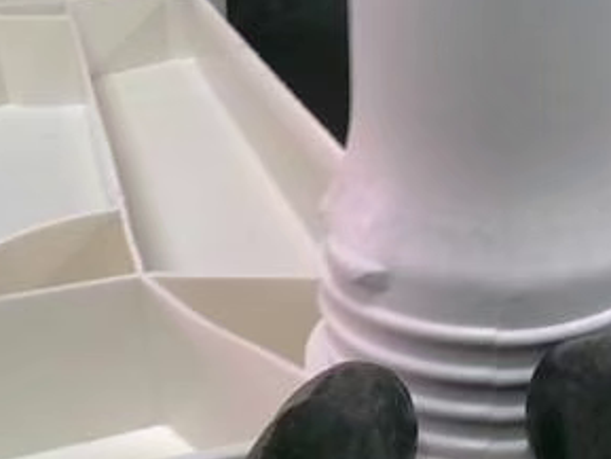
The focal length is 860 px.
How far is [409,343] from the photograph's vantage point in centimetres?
10.1

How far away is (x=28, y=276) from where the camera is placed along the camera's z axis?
168mm

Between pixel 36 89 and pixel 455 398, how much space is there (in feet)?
0.876

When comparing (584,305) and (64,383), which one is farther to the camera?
(64,383)

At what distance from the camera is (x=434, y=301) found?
0.098 m

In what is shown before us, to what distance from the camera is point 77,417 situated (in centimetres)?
15.7

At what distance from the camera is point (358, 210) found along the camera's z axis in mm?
107

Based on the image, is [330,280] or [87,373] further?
[87,373]

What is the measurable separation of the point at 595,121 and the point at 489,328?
0.026 metres

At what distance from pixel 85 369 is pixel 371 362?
2.84 inches

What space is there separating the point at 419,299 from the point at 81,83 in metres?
0.256

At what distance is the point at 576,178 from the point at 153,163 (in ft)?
0.666

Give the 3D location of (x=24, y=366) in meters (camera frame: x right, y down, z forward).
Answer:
(-0.048, 0.024, 0.150)

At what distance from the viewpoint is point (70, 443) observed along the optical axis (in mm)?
158

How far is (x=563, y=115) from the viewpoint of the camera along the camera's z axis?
90mm

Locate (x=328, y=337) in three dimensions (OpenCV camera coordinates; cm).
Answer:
(0.3, 1.5, 11.6)

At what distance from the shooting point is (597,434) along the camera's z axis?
0.242 ft

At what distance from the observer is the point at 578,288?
9.4cm

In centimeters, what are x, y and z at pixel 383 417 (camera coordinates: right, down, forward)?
(0.8, 1.9, 8.5)

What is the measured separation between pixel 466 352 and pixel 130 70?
0.946ft
